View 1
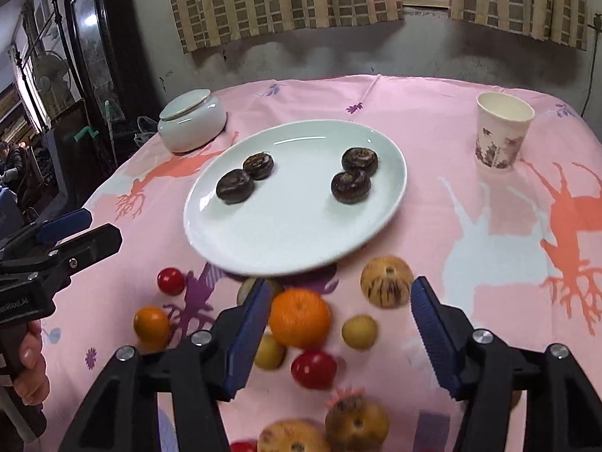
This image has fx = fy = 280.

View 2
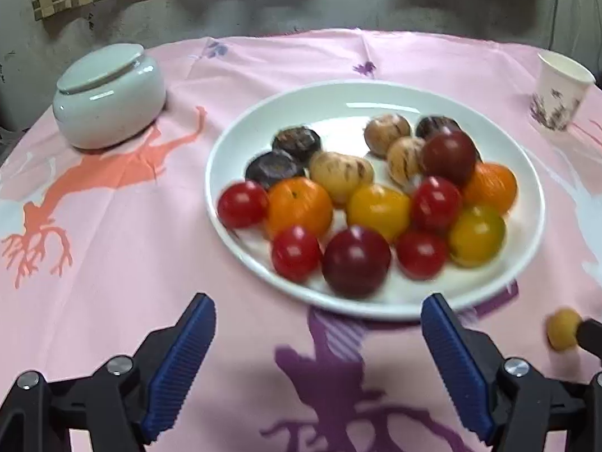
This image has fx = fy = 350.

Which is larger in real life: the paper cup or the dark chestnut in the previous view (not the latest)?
The paper cup

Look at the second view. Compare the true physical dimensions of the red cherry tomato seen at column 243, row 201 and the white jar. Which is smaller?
The red cherry tomato

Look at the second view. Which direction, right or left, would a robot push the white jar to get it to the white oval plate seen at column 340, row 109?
Right

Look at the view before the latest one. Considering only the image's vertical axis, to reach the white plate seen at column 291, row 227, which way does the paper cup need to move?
Down

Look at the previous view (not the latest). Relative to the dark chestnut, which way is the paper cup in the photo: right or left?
Right

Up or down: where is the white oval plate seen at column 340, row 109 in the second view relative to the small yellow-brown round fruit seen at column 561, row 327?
Up

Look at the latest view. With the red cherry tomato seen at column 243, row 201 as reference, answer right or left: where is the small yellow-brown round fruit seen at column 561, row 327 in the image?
Right

